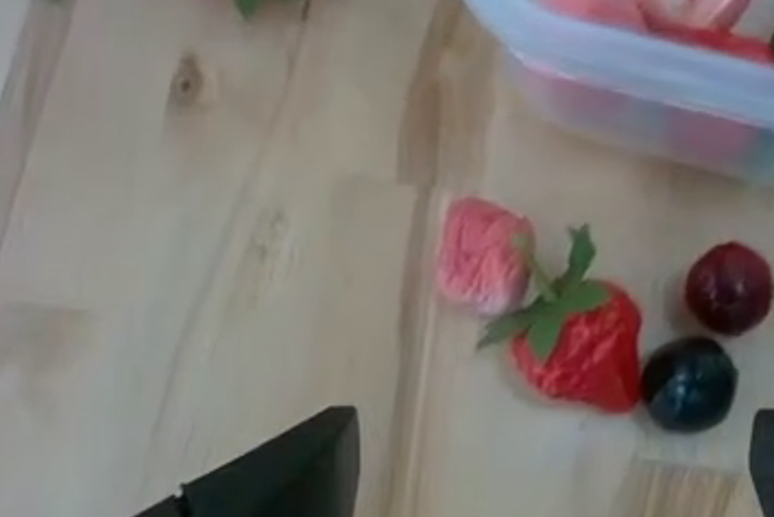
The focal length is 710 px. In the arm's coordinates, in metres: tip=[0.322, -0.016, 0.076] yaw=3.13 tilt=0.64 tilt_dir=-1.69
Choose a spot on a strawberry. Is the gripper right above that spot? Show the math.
Strawberry: at (572, 332)
Going straight down, the gripper lands at: (513, 471)
Gap right in the image ≈ 0.011 m
Gap up in the image ≈ 0.029 m
Image right, in the arm's axes = (cos(yaw), sin(yaw)) = (cos(3.13), sin(3.13)) = (-1.000, 0.012)
Image up, in the arm's axes = (-sin(yaw), cos(yaw)) = (-0.012, -1.000)
Move = gap right * image right + gap up * image up = 0.011 * (-1.000, 0.012) + 0.029 * (-0.012, -1.000) = (-0.011, -0.029) m
Target = tip + move = (0.322, -0.016) + (-0.011, -0.029) = (0.311, -0.045) m
Distance to move = sqrt((-0.011)^2 + (-0.029)^2) = 0.031 m
Lined up (within 0.02 m)? 0.031 >= 0.02, so no
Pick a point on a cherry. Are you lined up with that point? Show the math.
Cherry: at (690, 376)
Going straight down, the gripper lands at: (513, 471)
Gap right in the image ≈ 0.040 m
Gap up in the image ≈ 0.020 m
Image right, in the arm's axes = (cos(yaw), sin(yaw)) = (cos(3.13), sin(3.13)) = (-1.000, 0.012)
Image up, in the arm's axes = (-sin(yaw), cos(yaw)) = (-0.012, -1.000)
Move = gap right * image right + gap up * image up = 0.040 * (-1.000, 0.012) + 0.020 * (-0.012, -1.000) = (-0.040, -0.020) m
Target = tip + move = (0.322, -0.016) + (-0.040, -0.020) = (0.282, -0.036) m
Distance to move = sqrt((-0.040)^2 + (-0.020)^2) = 0.045 m
Lined up (within 0.02 m)? 0.045 >= 0.02, so no
